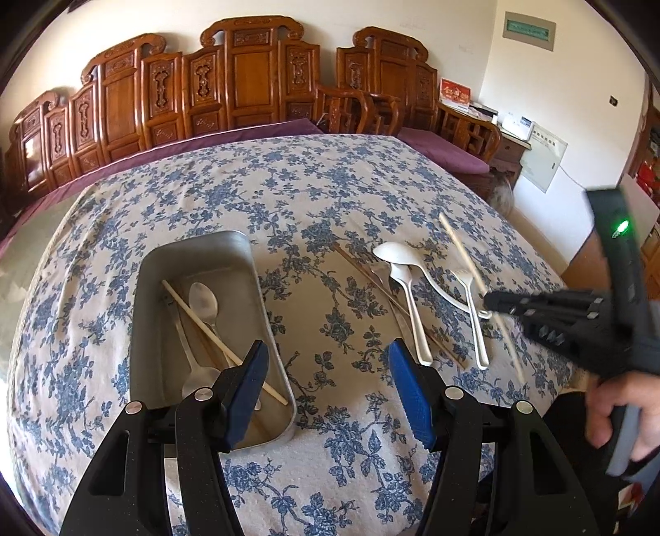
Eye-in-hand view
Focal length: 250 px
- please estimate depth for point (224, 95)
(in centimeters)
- approx. 91.4 cm
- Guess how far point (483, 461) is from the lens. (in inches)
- approx. 6.2 in
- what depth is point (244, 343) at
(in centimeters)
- approx. 22.7 cm
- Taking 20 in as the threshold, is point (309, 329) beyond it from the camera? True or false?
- false
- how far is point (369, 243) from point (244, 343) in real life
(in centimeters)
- approx. 20.9 cm
